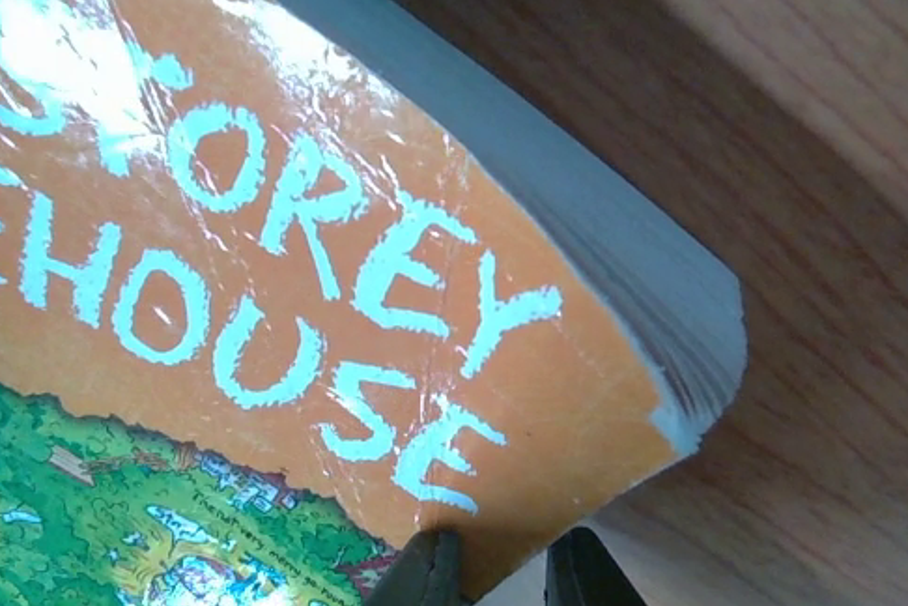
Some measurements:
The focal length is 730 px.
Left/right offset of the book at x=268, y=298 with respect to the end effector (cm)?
left by 2.6
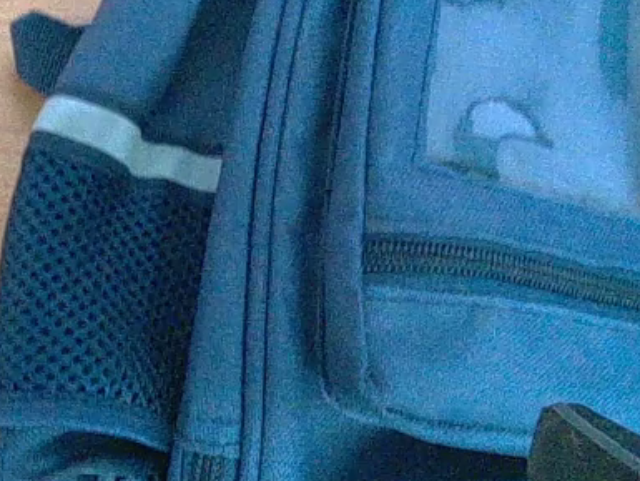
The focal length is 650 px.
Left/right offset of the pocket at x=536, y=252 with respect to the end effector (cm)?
right by 7.9
